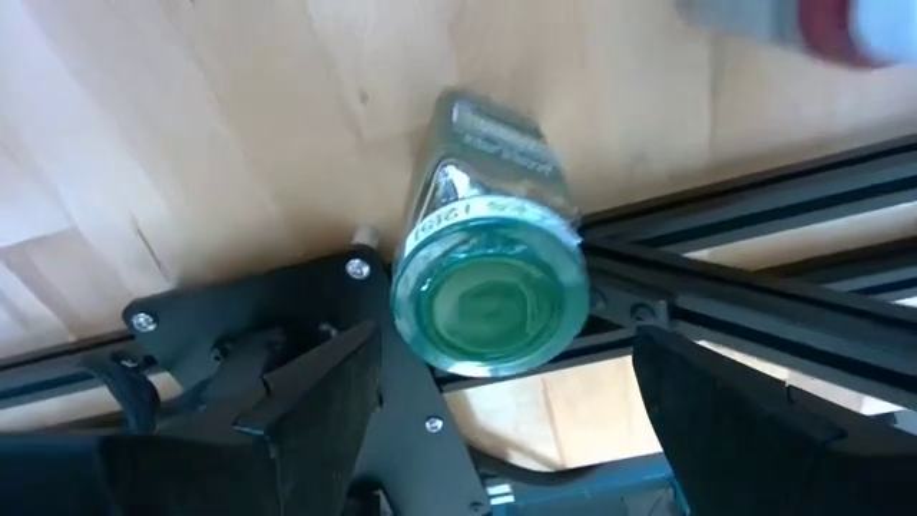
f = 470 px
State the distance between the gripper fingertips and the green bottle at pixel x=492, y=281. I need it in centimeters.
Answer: 1.5 cm
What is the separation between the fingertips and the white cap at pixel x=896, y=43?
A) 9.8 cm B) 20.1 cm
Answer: A) 9.8 cm
